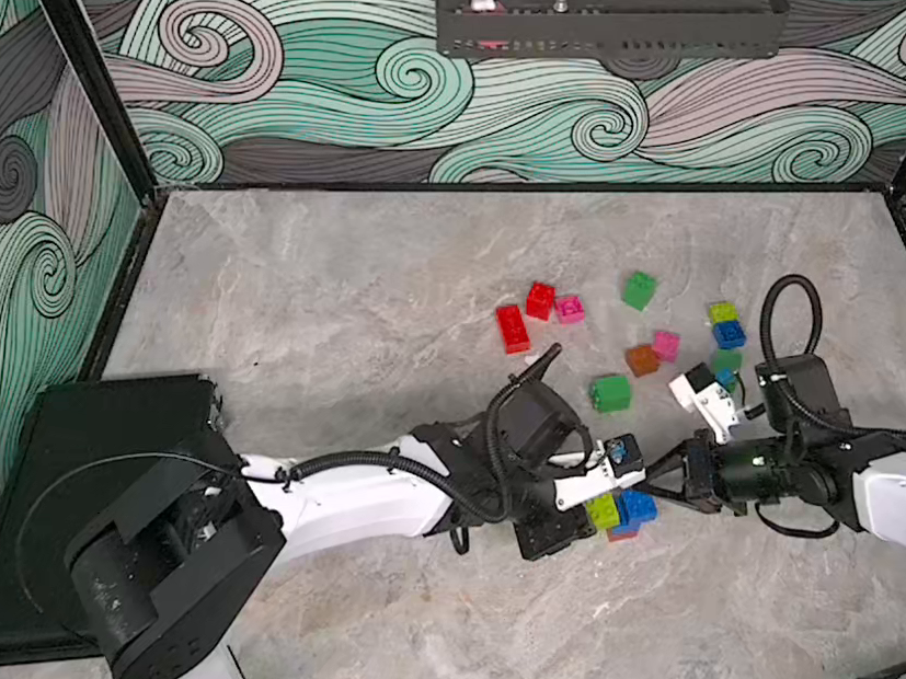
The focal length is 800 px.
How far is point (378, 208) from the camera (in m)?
1.21
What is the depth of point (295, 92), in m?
1.16
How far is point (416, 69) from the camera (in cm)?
112.6
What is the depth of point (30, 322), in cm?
98.1
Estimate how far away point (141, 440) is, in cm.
89.7
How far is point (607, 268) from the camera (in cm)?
114.0
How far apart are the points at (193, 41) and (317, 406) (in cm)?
52.4
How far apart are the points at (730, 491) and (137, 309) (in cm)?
80.3
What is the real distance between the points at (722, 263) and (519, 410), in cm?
56.7
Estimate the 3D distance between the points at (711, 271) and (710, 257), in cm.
2.5
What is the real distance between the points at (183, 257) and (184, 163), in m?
0.18
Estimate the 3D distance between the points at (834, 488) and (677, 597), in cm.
27.3
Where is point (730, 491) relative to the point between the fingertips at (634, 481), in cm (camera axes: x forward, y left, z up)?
-7.2, -7.8, 1.1
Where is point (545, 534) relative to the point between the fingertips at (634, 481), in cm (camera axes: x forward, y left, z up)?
-7.5, 9.9, -3.0
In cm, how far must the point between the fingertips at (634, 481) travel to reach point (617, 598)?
12.8
